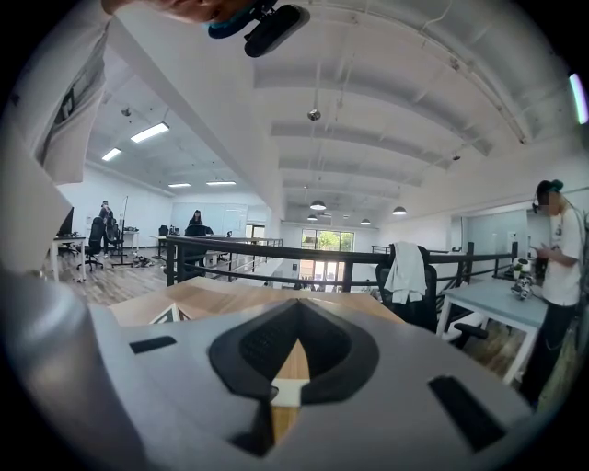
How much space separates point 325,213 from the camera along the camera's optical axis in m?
6.05

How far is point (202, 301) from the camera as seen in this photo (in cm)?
51.7

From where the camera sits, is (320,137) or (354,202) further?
(354,202)

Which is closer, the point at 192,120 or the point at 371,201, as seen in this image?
the point at 192,120

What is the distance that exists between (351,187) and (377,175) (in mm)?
1195

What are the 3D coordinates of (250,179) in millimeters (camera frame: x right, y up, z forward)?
(-904, 1000, 2493)

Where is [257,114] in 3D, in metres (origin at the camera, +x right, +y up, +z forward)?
(-0.766, 2.206, 2.099)

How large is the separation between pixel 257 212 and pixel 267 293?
16.459ft

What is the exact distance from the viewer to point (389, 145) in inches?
108.36

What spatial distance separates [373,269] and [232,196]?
647.2 cm

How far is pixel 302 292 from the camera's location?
0.82 meters

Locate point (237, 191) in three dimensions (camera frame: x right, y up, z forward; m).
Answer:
(-2.395, 1.606, 5.177)

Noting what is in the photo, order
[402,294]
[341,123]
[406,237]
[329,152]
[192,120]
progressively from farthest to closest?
[406,237] → [329,152] → [341,123] → [192,120] → [402,294]

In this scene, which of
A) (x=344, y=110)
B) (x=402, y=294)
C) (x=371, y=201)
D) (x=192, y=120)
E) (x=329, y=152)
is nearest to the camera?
(x=402, y=294)

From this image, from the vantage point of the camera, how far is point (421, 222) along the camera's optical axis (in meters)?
3.93

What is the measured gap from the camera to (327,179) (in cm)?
498.0

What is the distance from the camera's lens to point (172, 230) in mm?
4691

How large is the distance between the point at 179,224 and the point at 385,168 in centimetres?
806.7

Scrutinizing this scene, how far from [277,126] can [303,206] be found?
3.71 meters

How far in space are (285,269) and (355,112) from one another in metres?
6.93

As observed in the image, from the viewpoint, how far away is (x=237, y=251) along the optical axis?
950mm

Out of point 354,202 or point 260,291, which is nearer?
point 260,291

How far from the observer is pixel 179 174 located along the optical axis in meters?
4.20
